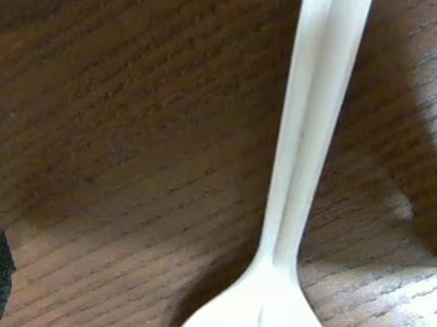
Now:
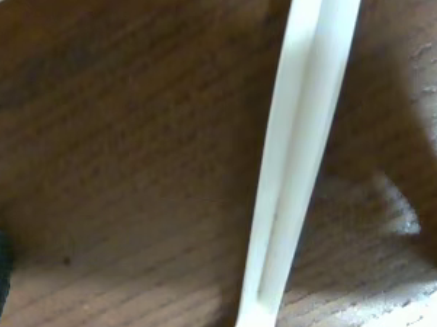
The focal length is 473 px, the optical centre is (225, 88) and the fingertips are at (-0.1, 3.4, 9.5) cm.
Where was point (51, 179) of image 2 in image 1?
[77, 93]
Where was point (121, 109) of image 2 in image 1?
[144, 22]
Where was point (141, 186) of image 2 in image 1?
[164, 104]
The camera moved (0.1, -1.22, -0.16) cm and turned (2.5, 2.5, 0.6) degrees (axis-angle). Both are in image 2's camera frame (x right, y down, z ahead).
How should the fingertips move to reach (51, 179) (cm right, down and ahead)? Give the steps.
In image 1: (77, 93)
Lens distortion: small
Corrected for the turn = (77, 93) rotated by (-2.5, -2.5, -0.6) degrees = (54, 116)
Parallax in y = 116 - 179 = -63 px
Pixels from centre = 116 - 88 = 28 px
Depth = (focal length · move down - pixels from centre · move ahead) / parallax = (473 · (-1.22) - 28 · (-0.16)) / (-63) = (-577.06 - (-4.48)) / (-63) = -572.58 / (-63) = 9.1 cm
Right of the camera = (x - centre x) · depth / focal length = (51 - 225) · 9.1 / 473 = -3.3 cm
Down from the camera = (y - centre y) · depth / focal length = (179 - 88) · 9.1 / 473 = 1.8 cm
Offset = (right, down, depth) - fingertips = (-3.3, 1.8, 9.1) - (-0.1, 3.4, 9.5) = (-3.2, -1.6, -0.4) cm
Would closing now pinch that exact spot? maybe
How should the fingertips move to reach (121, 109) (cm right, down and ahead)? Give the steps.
In image 1: (144, 22)
Lens distortion: small
Corrected for the turn = (144, 22) rotated by (-2.5, -2.5, -0.6) degrees = (122, 43)
Parallax in y = 43 - 109 = -66 px
Pixels from centre = 43 - 88 = -45 px
Depth = (focal length · move down - pixels from centre · move ahead) / parallax = (473 · (-1.22) - (-45) · (-0.16)) / (-66) = (-577.06 - 7.2) / (-66) = -584.26 / (-66) = 8.9 cm
Right of the camera = (x - centre x) · depth / focal length = (121 - 225) · 8.9 / 473 = -2.0 cm
Down from the camera = (y - centre y) · depth / focal length = (109 - 88) · 8.9 / 473 = 0.4 cm
Offset = (right, down, depth) - fingertips = (-2.0, 0.4, 8.9) - (-0.1, 3.4, 9.5) = (-1.9, -3.0, -0.6) cm
Would closing now pinch that exact spot? no
